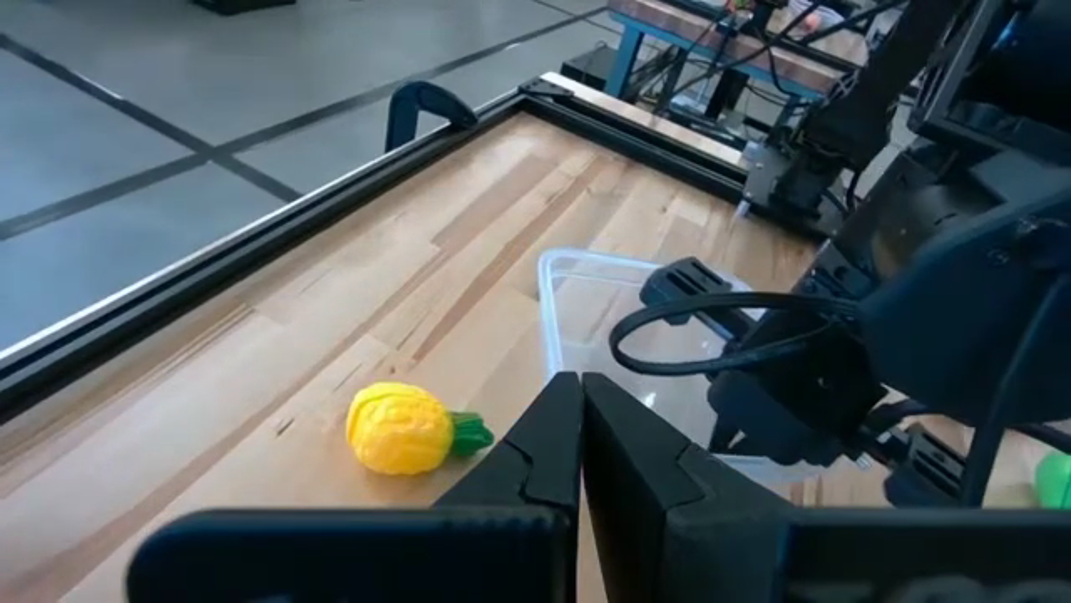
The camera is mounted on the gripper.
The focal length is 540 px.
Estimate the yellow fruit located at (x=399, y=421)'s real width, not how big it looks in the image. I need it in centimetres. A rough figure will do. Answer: 5 centimetres
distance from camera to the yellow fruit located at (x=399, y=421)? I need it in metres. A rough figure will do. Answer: 0.28 metres
